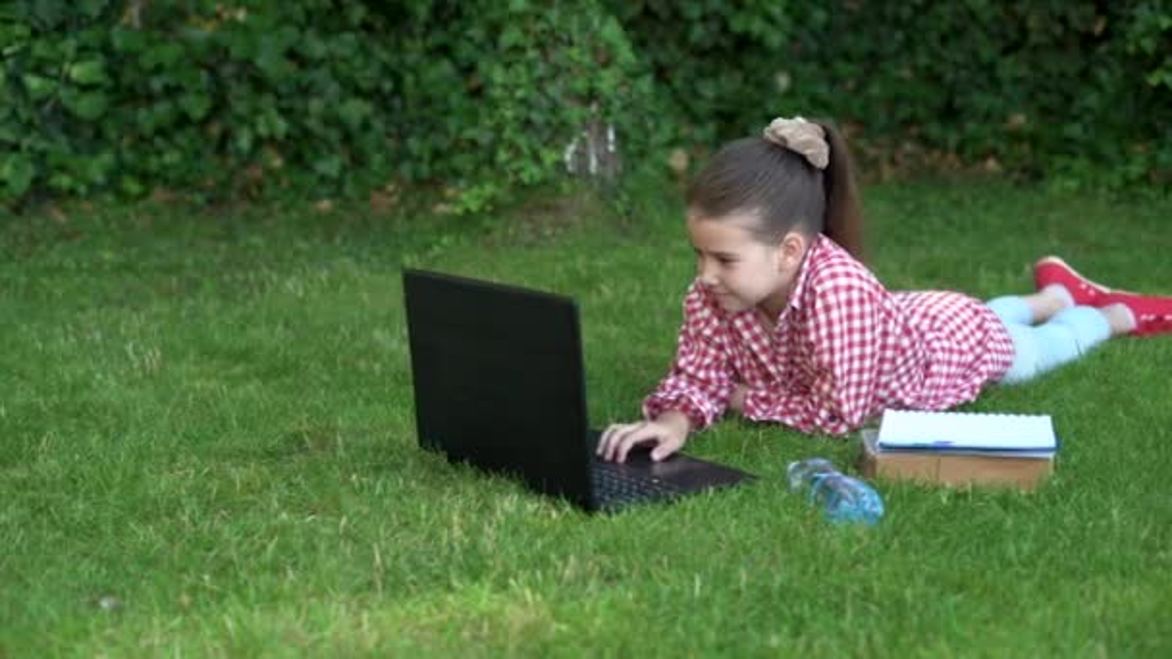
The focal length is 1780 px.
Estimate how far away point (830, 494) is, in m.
4.195
